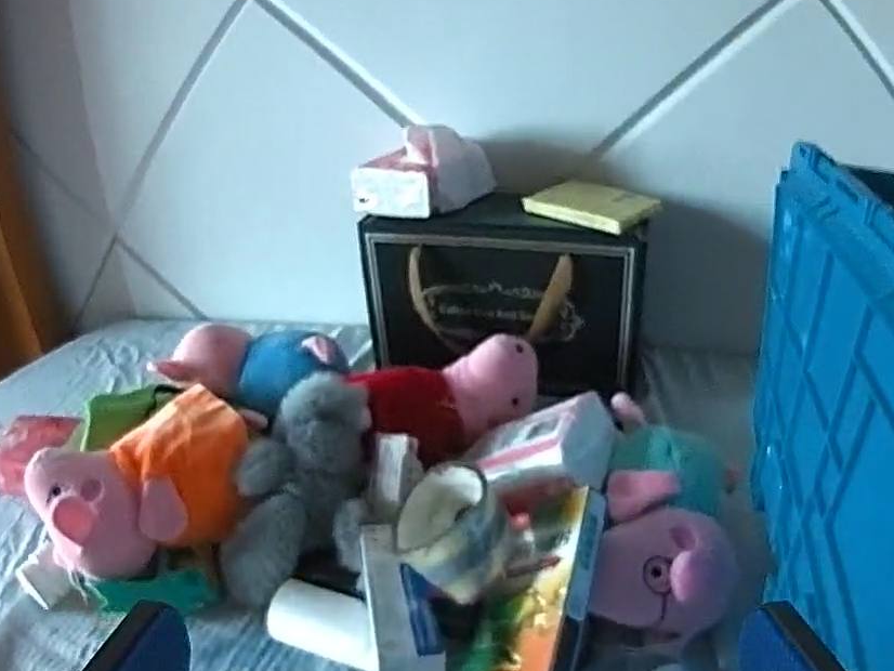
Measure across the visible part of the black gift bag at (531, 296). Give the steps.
Physical span ≈ 27.3 cm
Edges: (362, 284), (640, 305)
Span in pixels = sqrt((640 - 362)^2 + (305 - 284)^2) = 279 px
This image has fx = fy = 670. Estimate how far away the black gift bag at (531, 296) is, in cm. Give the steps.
Distance from the camera = focal length * physical span / span in pixels = 670 * 27.3 / 279 = 65.6 cm
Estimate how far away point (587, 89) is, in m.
0.617
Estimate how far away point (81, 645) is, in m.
0.437
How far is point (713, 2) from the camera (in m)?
0.531
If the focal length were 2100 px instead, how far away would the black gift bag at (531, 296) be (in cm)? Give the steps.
Distance from the camera = focal length * physical span / span in pixels = 2100 * 27.3 / 279 = 205.5 cm
